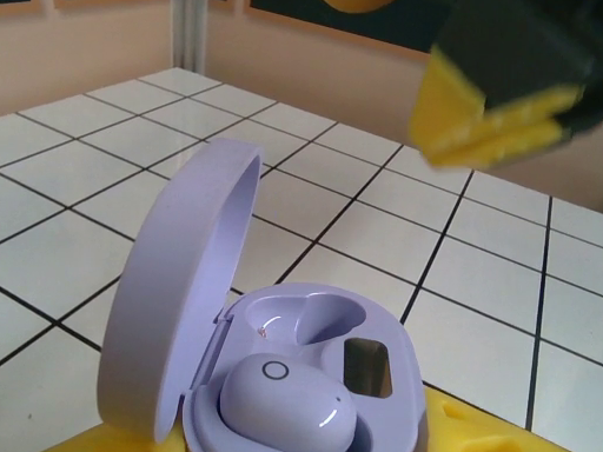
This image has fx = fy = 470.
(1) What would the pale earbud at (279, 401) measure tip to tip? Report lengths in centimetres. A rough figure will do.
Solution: I'd guess 2 cm.
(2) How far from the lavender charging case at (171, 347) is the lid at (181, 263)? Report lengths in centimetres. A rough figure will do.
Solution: About 1 cm apart.
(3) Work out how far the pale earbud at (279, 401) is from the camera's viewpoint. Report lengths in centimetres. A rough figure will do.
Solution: 7 cm, roughly.
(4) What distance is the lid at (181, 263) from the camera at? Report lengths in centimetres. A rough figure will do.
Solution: I'd say 6 cm.
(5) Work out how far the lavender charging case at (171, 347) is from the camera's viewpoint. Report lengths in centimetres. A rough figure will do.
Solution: Approximately 6 cm.
